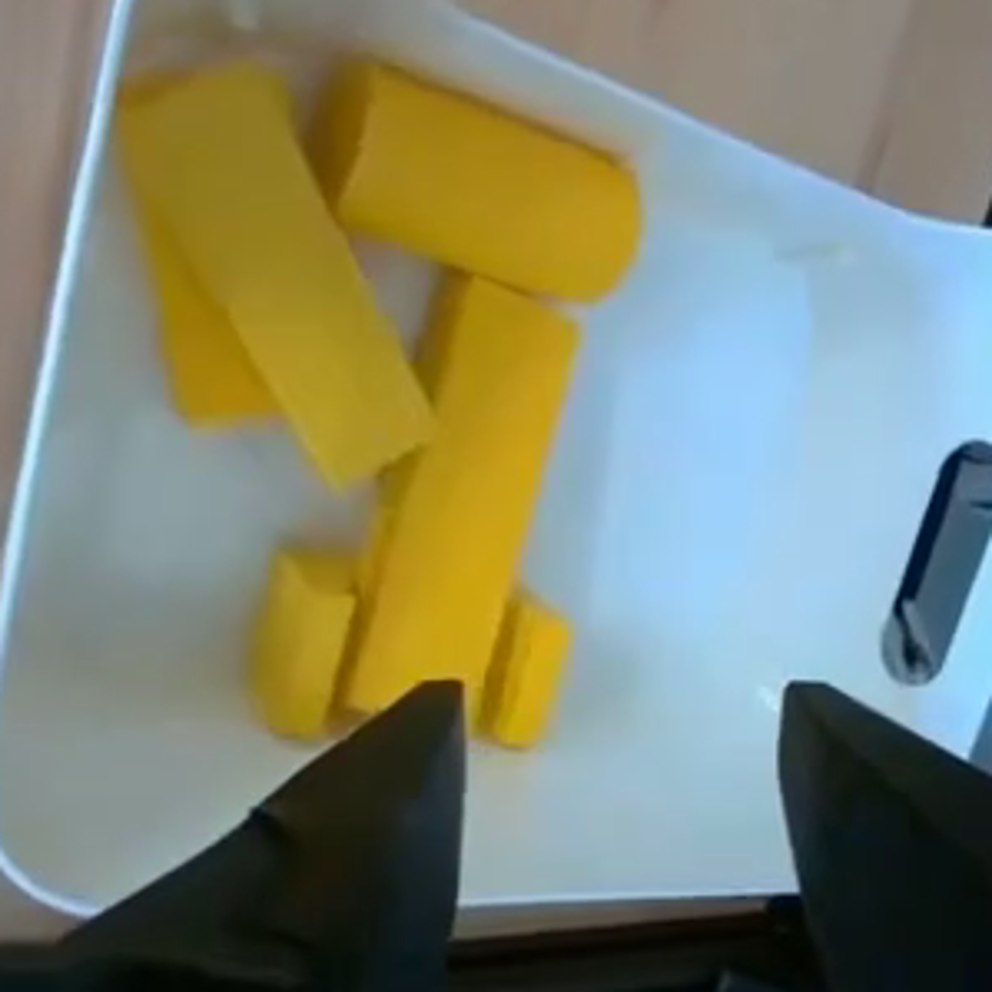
### Please compare the yellow bar at (502, 340) and the white bin and say which is nearer to the camera.
the yellow bar

### What's the span of the short yellow rectangular block at (310, 595) along its longest direction?
1.5 inches

